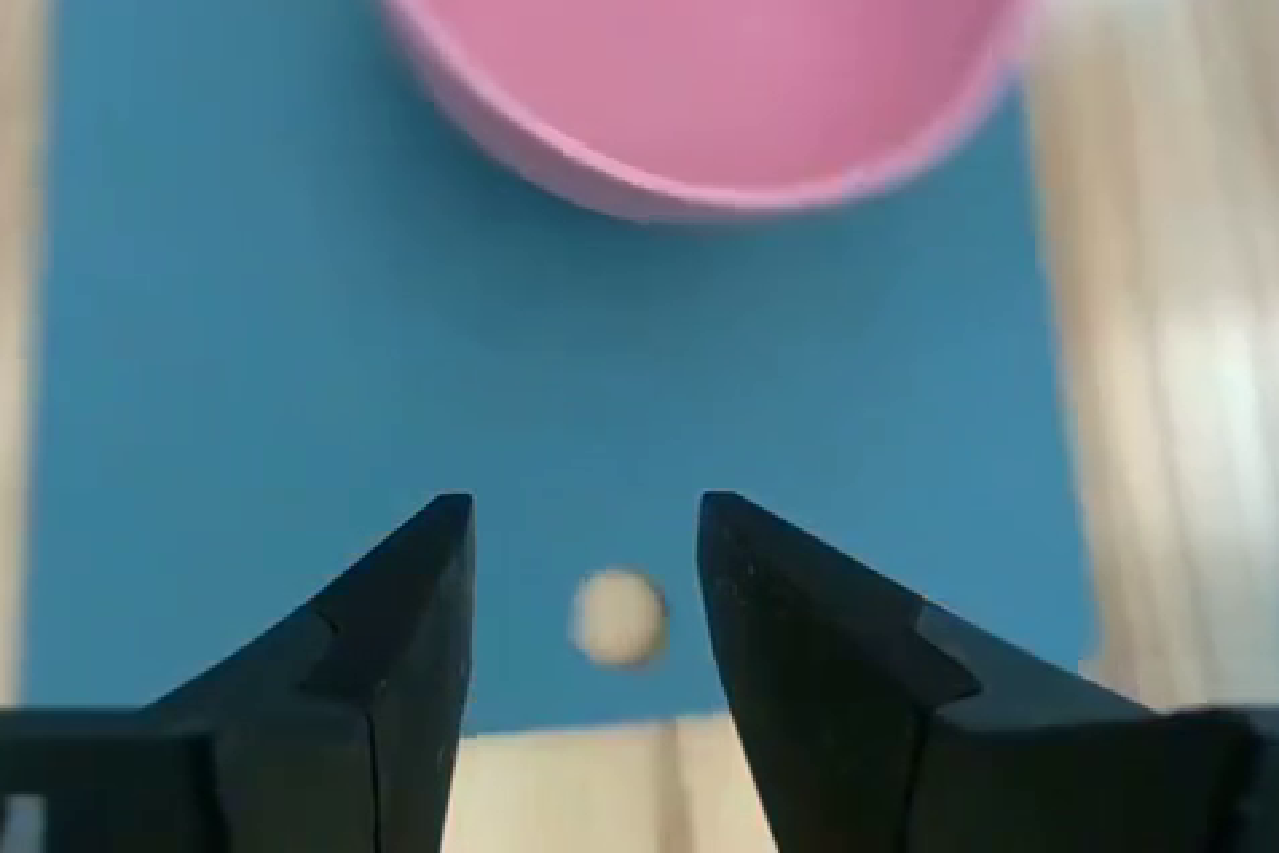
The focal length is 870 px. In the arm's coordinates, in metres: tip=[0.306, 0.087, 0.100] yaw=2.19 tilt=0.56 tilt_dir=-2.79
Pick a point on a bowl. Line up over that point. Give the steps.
Bowl: pixel (695, 22)
Where the gripper would land: (483, 529)
Error right in the picture ≈ 0.055 m
Error up in the picture ≈ 0.134 m
Picture right, in the arm's axes = (cos(yaw), sin(yaw)) = (cos(2.19), sin(2.19)) = (-0.580, 0.814)
Picture up, in the arm's axes = (-sin(yaw), cos(yaw)) = (-0.814, -0.580)
Move = error right * picture right + error up * picture up = 0.055 * (-0.580, 0.814) + 0.134 * (-0.814, -0.580) = (-0.141, -0.033) m
Goal = tip + move = (0.306, 0.087) + (-0.141, -0.033) = (0.165, 0.054) m
Length of the move = sqrt((-0.141)^2 + (-0.033)^2) = 0.145 m
Lined up before the move (within 0.02 m)? 0.145 >= 0.02, so no
